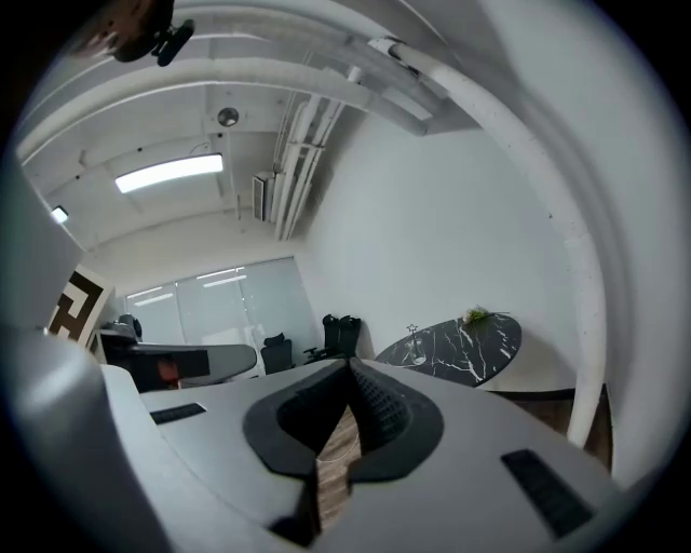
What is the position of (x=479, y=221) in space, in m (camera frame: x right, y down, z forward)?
(0.822, -0.354, 0.840)

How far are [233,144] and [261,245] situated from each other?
189.7cm

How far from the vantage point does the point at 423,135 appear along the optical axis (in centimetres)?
95.2

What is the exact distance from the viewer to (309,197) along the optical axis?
284.9 cm

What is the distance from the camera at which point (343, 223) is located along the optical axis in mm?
2097

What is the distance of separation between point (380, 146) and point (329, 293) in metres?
2.320

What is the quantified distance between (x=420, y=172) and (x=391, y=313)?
1.362 meters

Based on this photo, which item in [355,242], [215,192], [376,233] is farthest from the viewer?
[215,192]

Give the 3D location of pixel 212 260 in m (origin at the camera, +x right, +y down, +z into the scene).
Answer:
(-2.545, -0.319, 2.505)

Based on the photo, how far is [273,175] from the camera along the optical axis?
6.674ft

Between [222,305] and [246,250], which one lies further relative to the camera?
[246,250]

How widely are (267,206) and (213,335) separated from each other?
2.343 metres

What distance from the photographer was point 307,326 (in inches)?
117.14

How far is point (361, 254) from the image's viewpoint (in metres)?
1.927

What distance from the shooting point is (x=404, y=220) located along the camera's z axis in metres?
1.329

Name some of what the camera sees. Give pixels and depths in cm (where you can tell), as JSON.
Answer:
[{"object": "star", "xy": [410, 328]}, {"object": "cup", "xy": [417, 349], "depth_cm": 89.1}]

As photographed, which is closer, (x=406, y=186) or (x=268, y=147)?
(x=406, y=186)

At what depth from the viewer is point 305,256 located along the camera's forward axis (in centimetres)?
342.5
